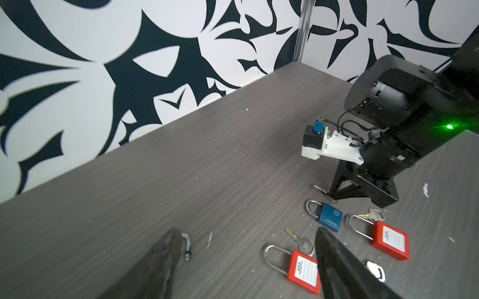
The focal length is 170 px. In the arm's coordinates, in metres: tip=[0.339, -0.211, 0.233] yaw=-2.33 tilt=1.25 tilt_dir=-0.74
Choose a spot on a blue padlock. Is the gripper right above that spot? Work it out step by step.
Blue padlock: at (328, 220)
Spot straight below the gripper: (250, 291)
Error right in the image ≈ 0.145 m
Error up in the image ≈ 0.090 m
Image right, in the arm's axes = (cos(yaw), sin(yaw)) = (cos(-2.33), sin(-2.33)) = (-0.688, -0.725)
Image up, in the arm's axes = (-sin(yaw), cos(yaw)) = (0.725, -0.688)
Move = error right * image right + error up * image up = 0.145 * (-0.688, -0.725) + 0.090 * (0.725, -0.688) = (-0.035, -0.167) m
Target = tip + move = (0.339, -0.211) + (-0.035, -0.167) = (0.304, -0.378) m
Distance to move = sqrt((-0.035)^2 + (-0.167)^2) = 0.171 m
Lined up (within 0.02 m)? 0.171 >= 0.02, so no
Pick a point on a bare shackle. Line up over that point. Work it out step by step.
Bare shackle: at (188, 246)
Spot straight below the gripper: (250, 291)
Error right in the image ≈ -0.105 m
Error up in the image ≈ 0.056 m
Image right, in the arm's axes = (cos(yaw), sin(yaw)) = (cos(-2.33), sin(-2.33)) = (-0.688, -0.725)
Image up, in the arm's axes = (-sin(yaw), cos(yaw)) = (0.725, -0.688)
Move = error right * image right + error up * image up = -0.105 * (-0.688, -0.725) + 0.056 * (0.725, -0.688) = (0.113, 0.038) m
Target = tip + move = (0.339, -0.211) + (0.113, 0.038) = (0.452, -0.173) m
Distance to move = sqrt(0.113^2 + 0.038^2) = 0.119 m
Lined up to begin with (within 0.02 m)? 0.119 >= 0.02, so no
